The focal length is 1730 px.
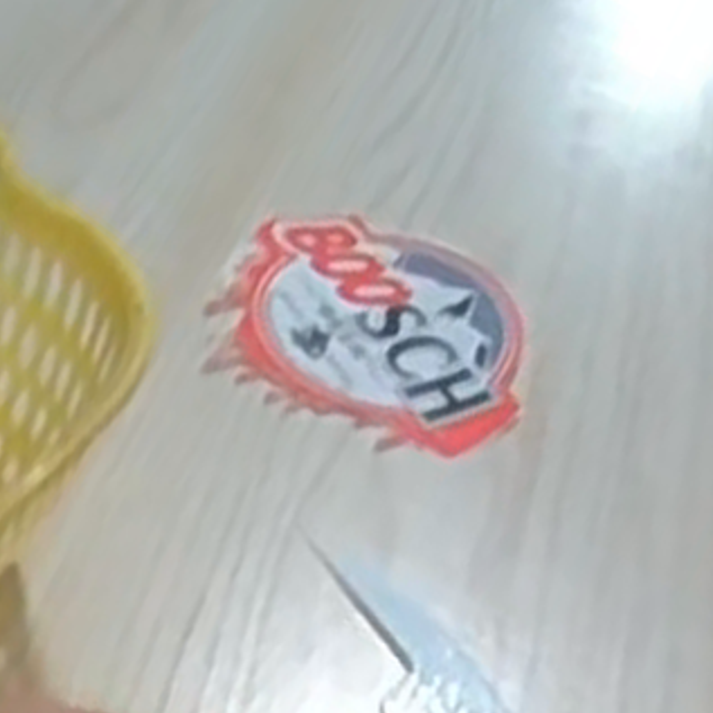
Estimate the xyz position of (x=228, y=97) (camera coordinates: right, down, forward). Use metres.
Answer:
(-0.043, -0.088, 0.583)

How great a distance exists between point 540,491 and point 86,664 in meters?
0.130

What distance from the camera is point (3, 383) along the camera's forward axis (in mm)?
415

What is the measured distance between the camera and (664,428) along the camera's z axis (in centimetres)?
48.7

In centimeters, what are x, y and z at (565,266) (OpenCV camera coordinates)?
(6.2, -2.7, 52.5)

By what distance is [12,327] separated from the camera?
0.409 m

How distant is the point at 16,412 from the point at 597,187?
0.229 metres

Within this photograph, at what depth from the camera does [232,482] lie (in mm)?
442

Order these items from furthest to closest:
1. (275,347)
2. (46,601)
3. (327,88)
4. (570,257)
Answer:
(327,88) → (570,257) → (275,347) → (46,601)

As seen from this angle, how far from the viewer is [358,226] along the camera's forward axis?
0.526m

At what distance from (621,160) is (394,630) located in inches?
8.83

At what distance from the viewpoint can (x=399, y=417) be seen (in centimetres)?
46.8

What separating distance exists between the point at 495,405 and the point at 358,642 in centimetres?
9.1

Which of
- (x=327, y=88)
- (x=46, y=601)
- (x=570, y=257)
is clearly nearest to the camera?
(x=46, y=601)

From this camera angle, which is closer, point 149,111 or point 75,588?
point 75,588

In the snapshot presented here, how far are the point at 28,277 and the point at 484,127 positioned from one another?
0.730ft

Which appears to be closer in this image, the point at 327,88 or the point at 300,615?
the point at 300,615

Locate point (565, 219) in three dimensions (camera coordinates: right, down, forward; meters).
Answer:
(0.065, -0.043, 0.546)

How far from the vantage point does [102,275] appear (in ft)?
1.269

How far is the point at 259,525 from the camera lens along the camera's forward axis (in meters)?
0.431

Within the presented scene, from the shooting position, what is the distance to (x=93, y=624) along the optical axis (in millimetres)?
403

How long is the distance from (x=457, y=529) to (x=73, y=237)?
12.4 centimetres

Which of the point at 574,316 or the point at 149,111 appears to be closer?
the point at 574,316
